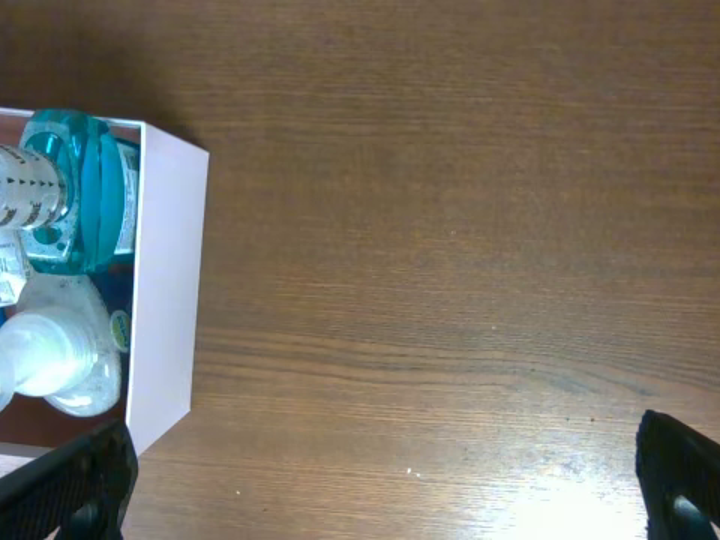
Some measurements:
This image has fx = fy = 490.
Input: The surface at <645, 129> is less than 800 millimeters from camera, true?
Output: yes
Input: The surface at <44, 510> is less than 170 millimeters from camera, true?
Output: yes
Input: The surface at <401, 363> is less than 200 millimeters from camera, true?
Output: no
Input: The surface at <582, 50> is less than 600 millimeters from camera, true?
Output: yes
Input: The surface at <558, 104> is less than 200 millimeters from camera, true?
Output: no
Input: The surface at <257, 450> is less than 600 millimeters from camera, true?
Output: yes
